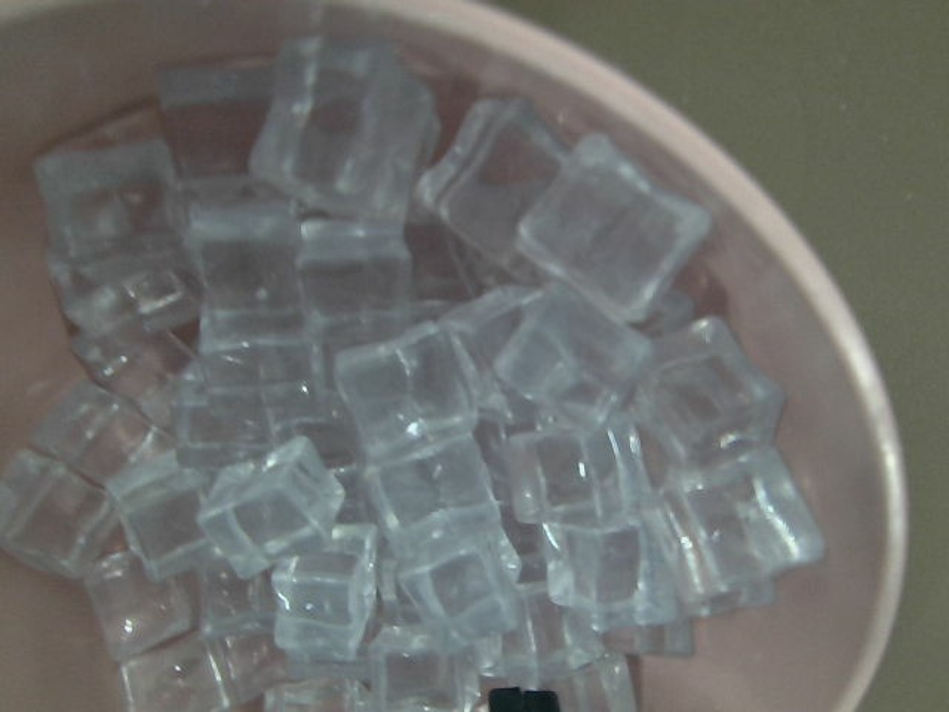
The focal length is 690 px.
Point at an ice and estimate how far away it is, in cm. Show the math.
Pixel: (604, 230)
Endpoints: (550, 185), (673, 276)
Span in pixels = sqrt((673 - 550)**2 + (276 - 185)**2) = 153 px
True span ~ 2.7 cm
Distance = focal length * true span / span in pixels = 690 * 2.7 / 153 = 12.2 cm
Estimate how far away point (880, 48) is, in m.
0.162
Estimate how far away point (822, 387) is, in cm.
16.4
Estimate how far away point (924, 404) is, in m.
0.201
